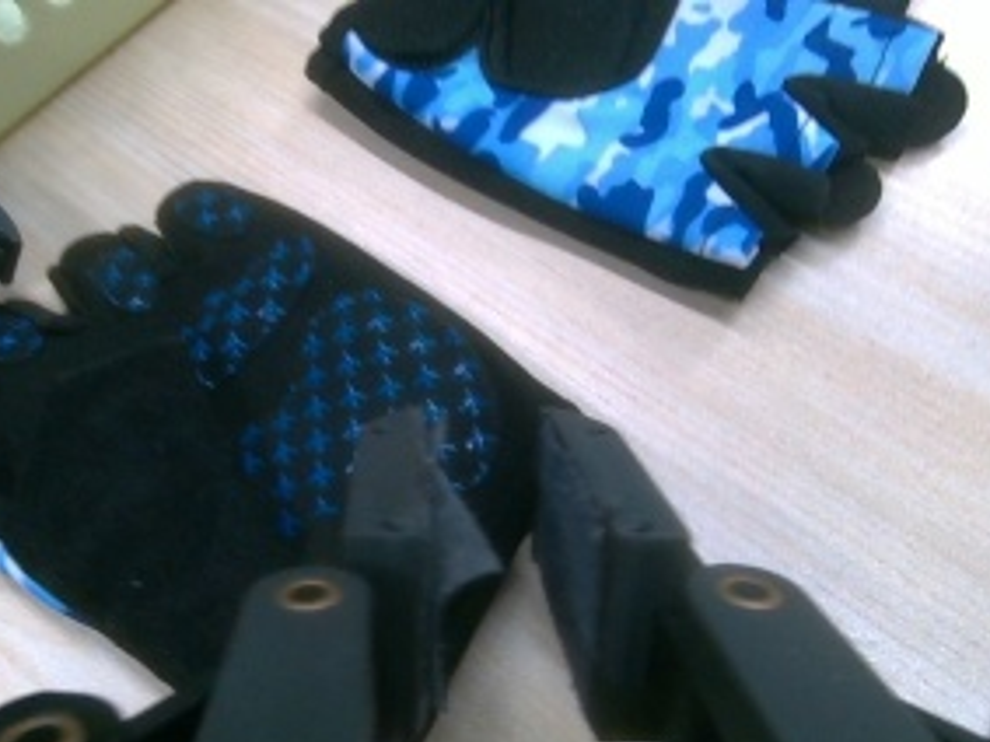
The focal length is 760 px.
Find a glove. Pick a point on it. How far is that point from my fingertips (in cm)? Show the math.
Where the fingertips would meet: pixel (471, 464), depth ≈ 11.2 cm
Glove: pixel (138, 463), depth ≈ 11.5 cm
Forward = object depth - fingertip depth = 11.5 - 11.2 = 0.3 cm
Right of the fingertips ≈ -5.0 cm
Down from the fingertips ≈ 0.0 cm
Total distance = √(forward² + right² + down²) = √(0.3² + (-5.0)² + 0.0²) = 5.0 cm
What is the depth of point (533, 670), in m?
0.12
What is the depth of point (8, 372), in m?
0.14
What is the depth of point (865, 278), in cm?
13.6
